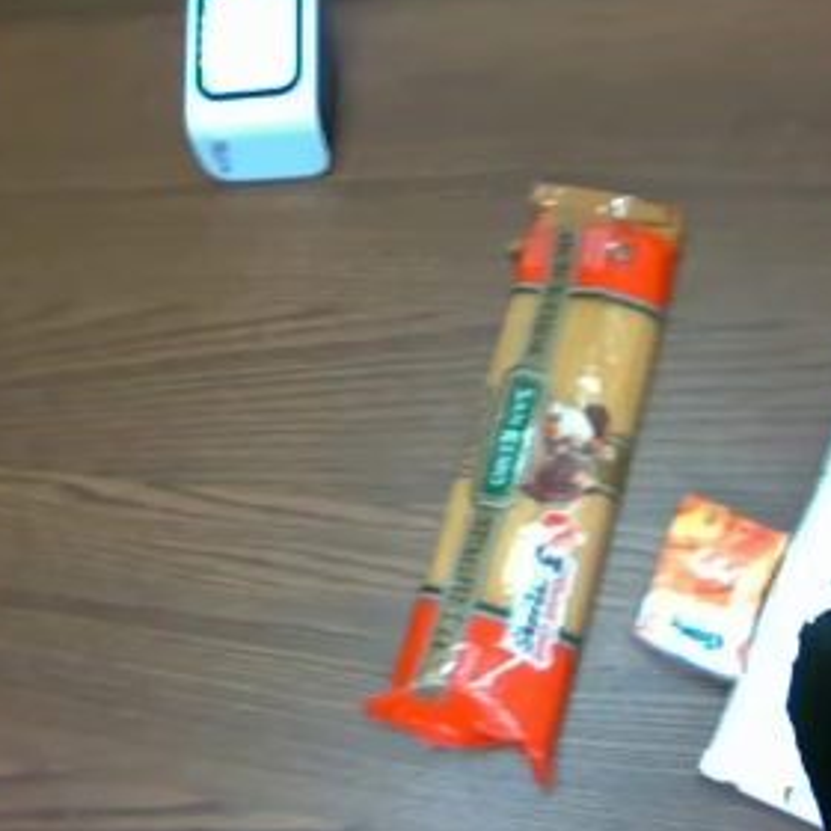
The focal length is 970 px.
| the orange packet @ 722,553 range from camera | 0.461 m. |
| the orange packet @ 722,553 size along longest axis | 0.074 m. |
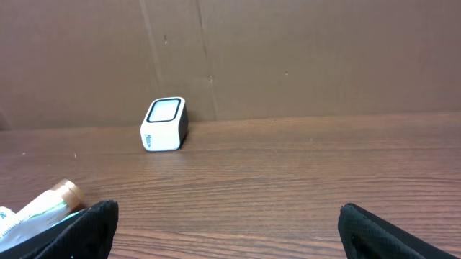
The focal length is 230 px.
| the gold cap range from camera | 0.351 m. |
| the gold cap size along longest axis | 0.045 m. |
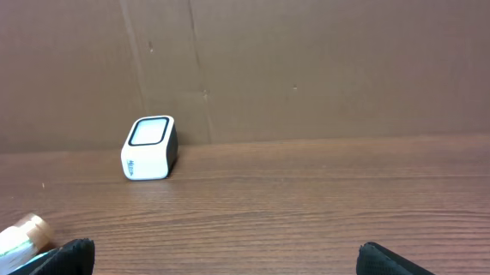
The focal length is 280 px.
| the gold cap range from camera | 0.352 m. |
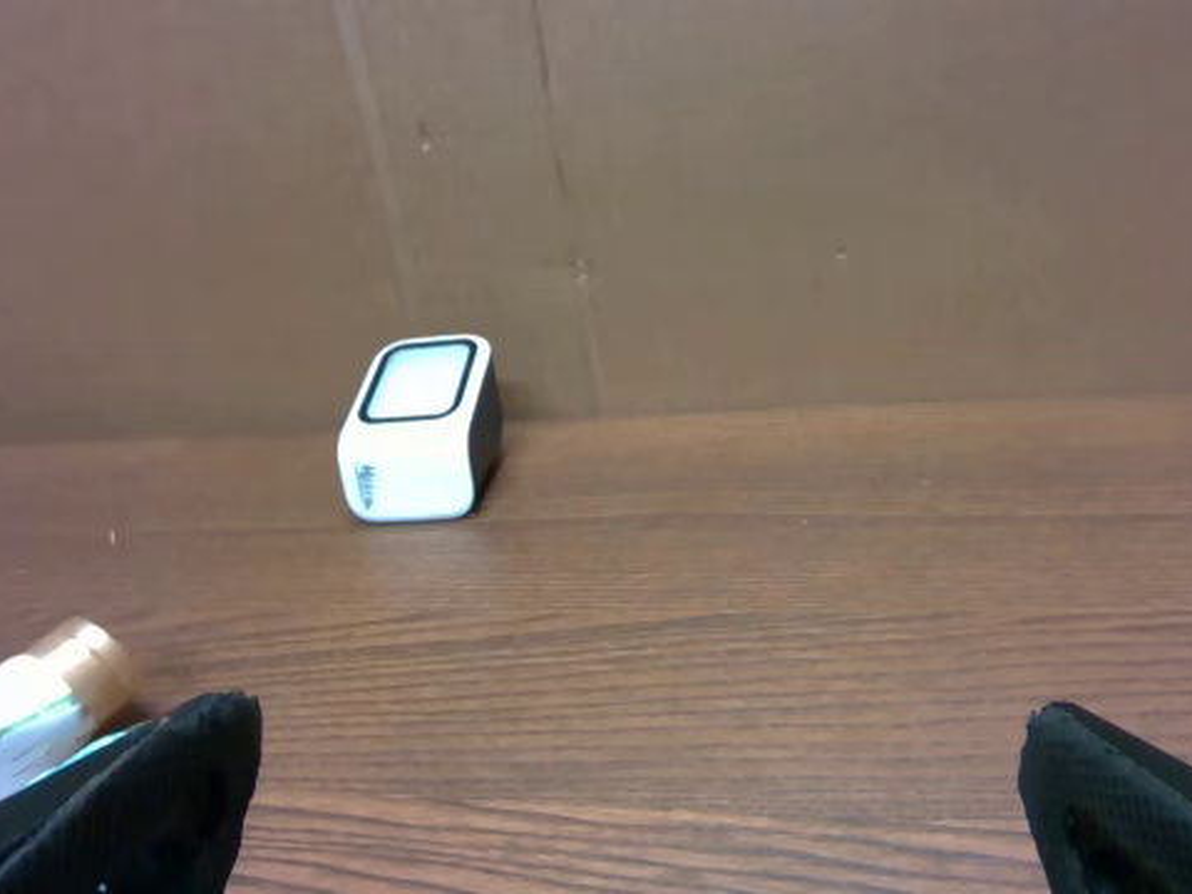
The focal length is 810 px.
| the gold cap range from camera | 0.357 m. |
